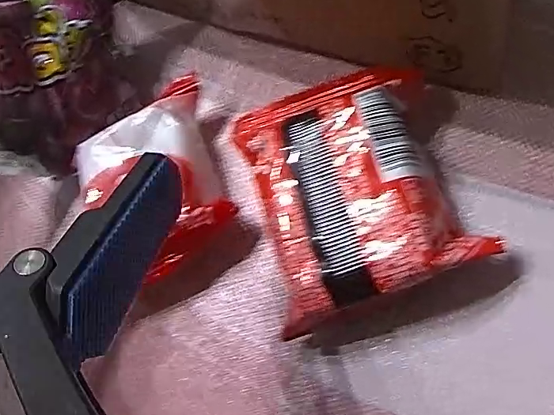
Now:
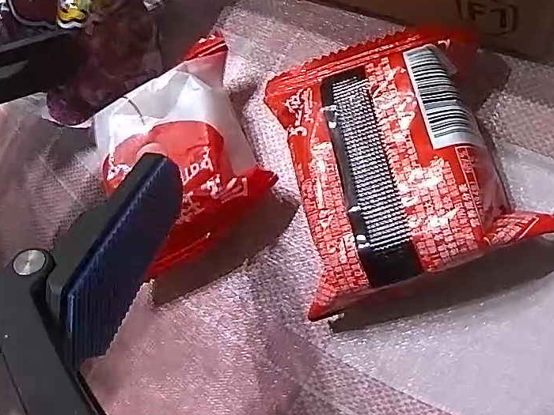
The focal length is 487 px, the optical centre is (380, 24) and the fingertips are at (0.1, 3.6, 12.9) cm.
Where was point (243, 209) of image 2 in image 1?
[209, 236]
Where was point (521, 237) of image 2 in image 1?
[468, 259]
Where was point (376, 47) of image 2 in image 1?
[330, 88]
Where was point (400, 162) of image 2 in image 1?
[354, 194]
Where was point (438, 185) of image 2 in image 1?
[388, 214]
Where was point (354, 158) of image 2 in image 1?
[313, 193]
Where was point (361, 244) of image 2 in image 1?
[323, 269]
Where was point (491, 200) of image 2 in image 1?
[440, 226]
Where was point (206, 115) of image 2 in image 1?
[178, 150]
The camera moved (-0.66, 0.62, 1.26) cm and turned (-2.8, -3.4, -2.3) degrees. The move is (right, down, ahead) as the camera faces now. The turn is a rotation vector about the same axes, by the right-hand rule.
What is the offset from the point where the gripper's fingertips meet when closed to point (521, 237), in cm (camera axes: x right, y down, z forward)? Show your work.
In image 1: (468, 259)
Lens distortion: too large to triangulate
Depth ~ 11.0 cm
Right of the camera ~ 3.6 cm
Down from the camera ~ 5.4 cm
From the fingertips = (right, down, depth) - fingertips = (3.6, 5.4, 11.0) - (0.1, 3.6, 12.9) = (3.5, 1.8, -1.9) cm
Would closing now pinch that exact spot? maybe
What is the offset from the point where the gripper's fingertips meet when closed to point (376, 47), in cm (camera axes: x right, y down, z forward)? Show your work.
In image 1: (330, 88)
Lens distortion: small
Without the rotation = (330, 88) rotated by (2.8, 3.4, 2.3) degrees = (357, 62)
Disparity in x = 357 - 376 = -19 px
Pixels from centre = 357 - 380 = -23 px
Depth = (focal length * move right - pixels from centre * move ahead) / disparity = (487 * (-0.66) - (-23) * 1.26) / (-19) = (-321.42 - (-28.98)) / (-19) = -292.44 / (-19) = 15.4 cm
Right of the camera = (x - centre x) * depth / focal length = (376 - 380) * 15.4 / 487 = -0.1 cm
Down from the camera = (y - centre y) * depth / focal length = (47 - 24) * 15.4 / 487 = 0.7 cm
From the fingertips = (right, down, depth) - fingertips = (-0.1, 0.7, 15.4) - (0.1, 3.6, 12.9) = (-0.2, -2.9, 2.5) cm
Would closing now pinch that exact spot? no
